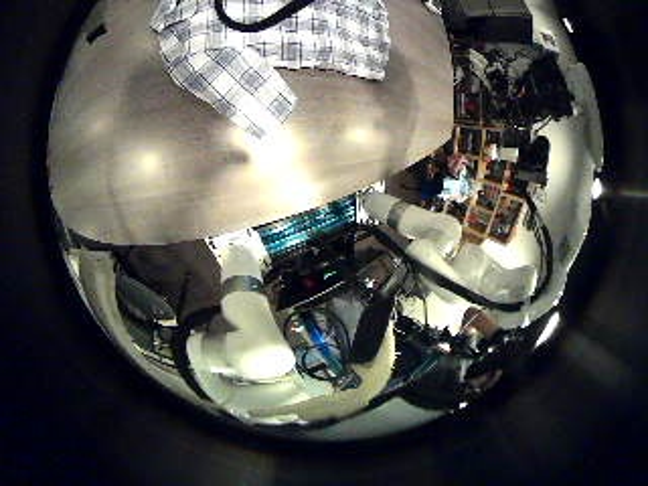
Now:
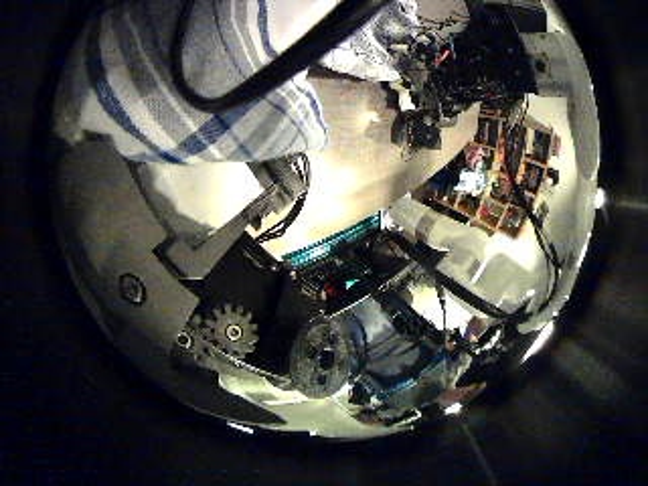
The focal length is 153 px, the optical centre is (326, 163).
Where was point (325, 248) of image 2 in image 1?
[300, 237]
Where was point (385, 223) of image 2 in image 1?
[361, 217]
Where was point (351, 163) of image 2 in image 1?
[318, 145]
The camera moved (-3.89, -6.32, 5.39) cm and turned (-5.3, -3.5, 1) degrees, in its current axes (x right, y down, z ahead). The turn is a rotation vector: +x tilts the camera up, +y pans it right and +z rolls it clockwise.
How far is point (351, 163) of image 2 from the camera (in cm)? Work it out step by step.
In image 1: (318, 145)
Lens distortion: small
Without the rotation = (318, 145) rotated by (5.3, 3.5, -1) degrees = (327, 131)
Shift in y = 131 - 163 = -32 px
Pixels from centre = 131 - 163 = -32 px
Depth = (focal length · move down - pixels from centre · move ahead) / shift = (153 · (-6.32) - (-32) · 5.39) / (-32) = (-966.96 - (-172.48)) / (-32) = -794.48 / (-32) = 24.8 cm
